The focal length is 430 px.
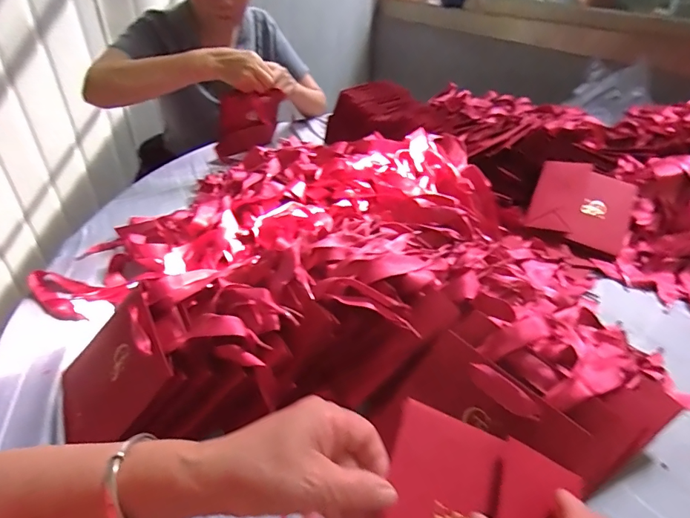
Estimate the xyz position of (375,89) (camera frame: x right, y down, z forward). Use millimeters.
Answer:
(64, -351, 885)

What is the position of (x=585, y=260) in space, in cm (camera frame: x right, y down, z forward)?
(35.7, 0.3, 63.6)

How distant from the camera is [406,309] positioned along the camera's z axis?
1.355 feet

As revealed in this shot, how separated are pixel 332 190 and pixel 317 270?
181mm

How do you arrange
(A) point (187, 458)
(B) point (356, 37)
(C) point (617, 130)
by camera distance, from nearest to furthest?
(A) point (187, 458), (C) point (617, 130), (B) point (356, 37)

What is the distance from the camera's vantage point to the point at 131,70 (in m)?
0.745

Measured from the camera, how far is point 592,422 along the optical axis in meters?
0.342

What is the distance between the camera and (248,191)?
0.643m

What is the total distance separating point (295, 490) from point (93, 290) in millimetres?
437

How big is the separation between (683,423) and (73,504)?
1.761 ft

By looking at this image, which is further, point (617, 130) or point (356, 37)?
point (356, 37)

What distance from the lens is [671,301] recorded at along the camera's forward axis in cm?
58.3

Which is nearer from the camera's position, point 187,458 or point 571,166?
point 187,458

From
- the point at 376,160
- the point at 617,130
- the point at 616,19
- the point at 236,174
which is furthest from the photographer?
the point at 616,19

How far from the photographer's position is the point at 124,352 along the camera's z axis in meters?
0.390

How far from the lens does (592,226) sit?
662mm

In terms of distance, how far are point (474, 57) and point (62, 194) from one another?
1.337 meters

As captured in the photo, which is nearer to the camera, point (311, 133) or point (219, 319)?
point (219, 319)

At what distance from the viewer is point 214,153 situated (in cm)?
93.9

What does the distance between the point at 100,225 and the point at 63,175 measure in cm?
74.6

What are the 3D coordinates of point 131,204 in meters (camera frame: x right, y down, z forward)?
(-0.379, -0.097, 0.760)

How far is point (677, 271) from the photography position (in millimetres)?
622

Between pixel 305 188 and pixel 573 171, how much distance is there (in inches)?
17.36
